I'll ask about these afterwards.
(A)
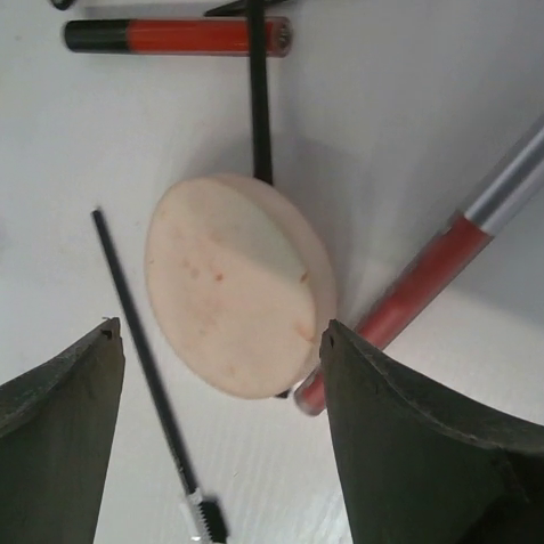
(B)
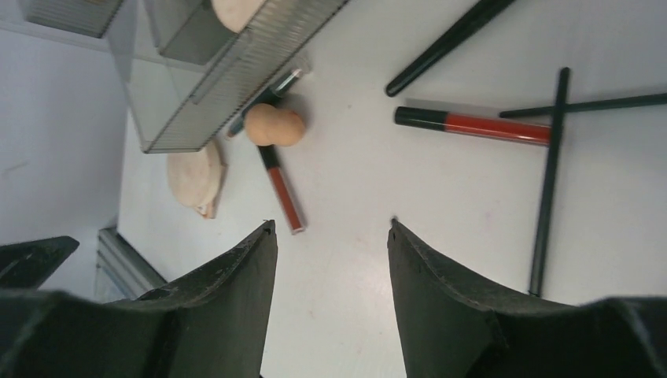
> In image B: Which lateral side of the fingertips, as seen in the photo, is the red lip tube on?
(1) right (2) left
(1) right
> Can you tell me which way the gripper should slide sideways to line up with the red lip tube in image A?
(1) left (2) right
(1) left
